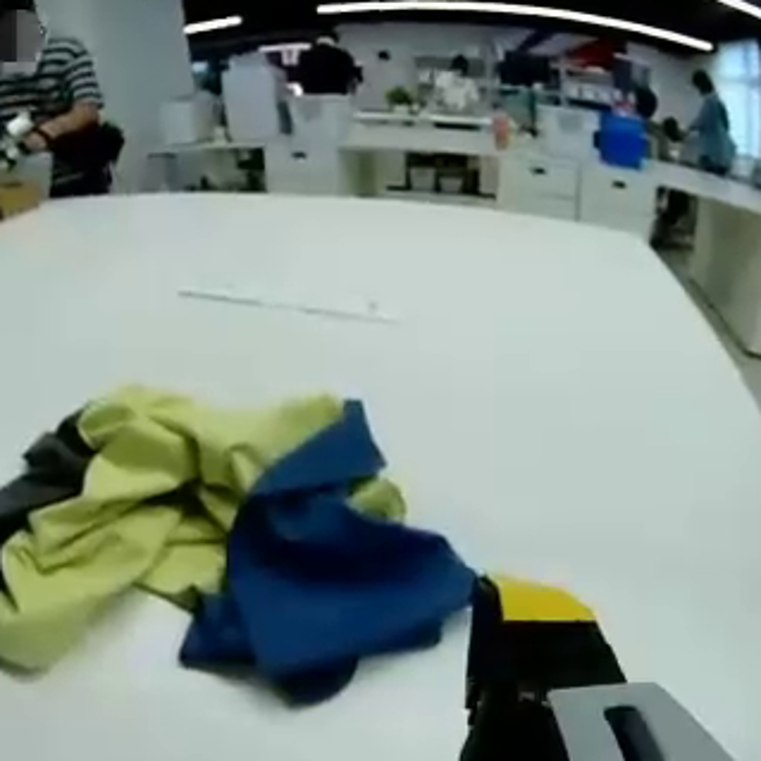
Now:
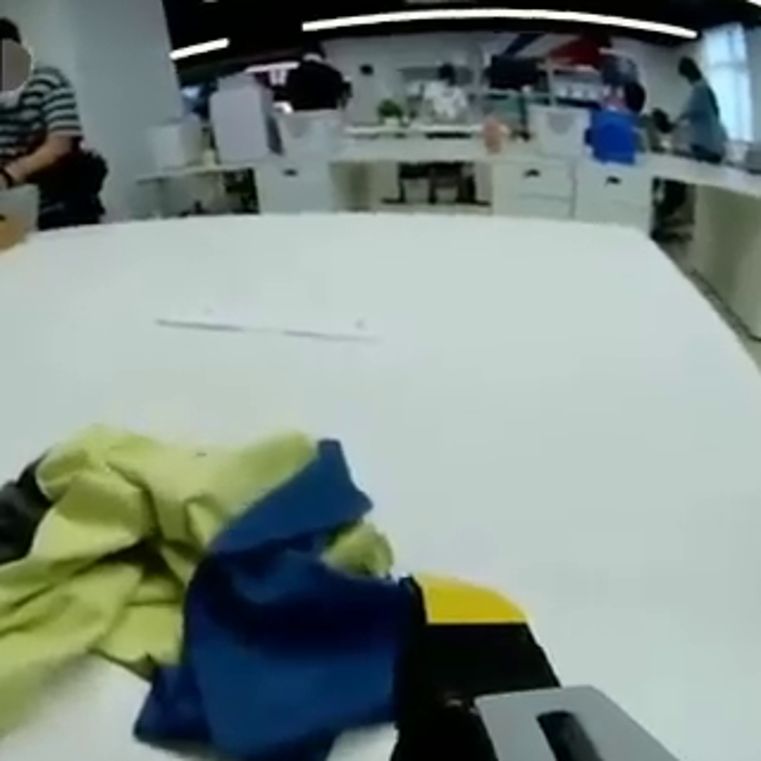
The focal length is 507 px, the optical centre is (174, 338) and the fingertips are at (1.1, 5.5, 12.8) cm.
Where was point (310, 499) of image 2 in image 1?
[337, 452]
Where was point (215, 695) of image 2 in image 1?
[257, 621]
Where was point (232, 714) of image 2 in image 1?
[272, 638]
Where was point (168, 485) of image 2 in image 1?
[212, 434]
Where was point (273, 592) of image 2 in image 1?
[306, 531]
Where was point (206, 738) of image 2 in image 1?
[249, 660]
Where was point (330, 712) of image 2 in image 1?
[355, 637]
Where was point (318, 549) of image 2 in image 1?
[344, 495]
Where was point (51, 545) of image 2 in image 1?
[100, 486]
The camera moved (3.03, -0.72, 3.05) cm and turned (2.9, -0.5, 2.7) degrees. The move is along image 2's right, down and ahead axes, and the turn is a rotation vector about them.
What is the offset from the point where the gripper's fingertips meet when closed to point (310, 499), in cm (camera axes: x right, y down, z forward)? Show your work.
Same point in image 1: (337, 452)
Lens distortion: small
Without the rotation = (337, 452) rotated by (-2.9, 0.5, -2.7) degrees = (350, 472)
Parallax in x = 350 - 310 = 40 px
Pixels from centre = 350 - 174 = 176 px
Depth = (focal length * move right - pixels from centre * move ahead) / parallax = (507 * 3.03 - 176 * 3.05) / 40 = (1536.21 - 536.8) / 40 = 999.41 / 40 = 25.0 cm
Right of the camera: about 7.1 cm
Down from the camera: about 8.5 cm
Offset = (right, down, depth) - fingertips = (7.1, 8.5, 25.0) - (1.1, 5.5, 12.8) = (6.0, 3.0, 12.2) cm
Would the fingertips close on that exact spot? no
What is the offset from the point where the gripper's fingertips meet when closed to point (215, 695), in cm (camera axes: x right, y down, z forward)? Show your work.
Same point in image 1: (257, 621)
Lens distortion: too large to triangulate
Depth by eye: about 17.2 cm
Right of the camera: about 1.7 cm
Down from the camera: about 14.8 cm
Offset = (right, down, depth) - fingertips = (1.7, 14.8, 17.2) - (1.1, 5.5, 12.8) = (0.6, 9.3, 4.4) cm
Would the fingertips close on that exact spot? no
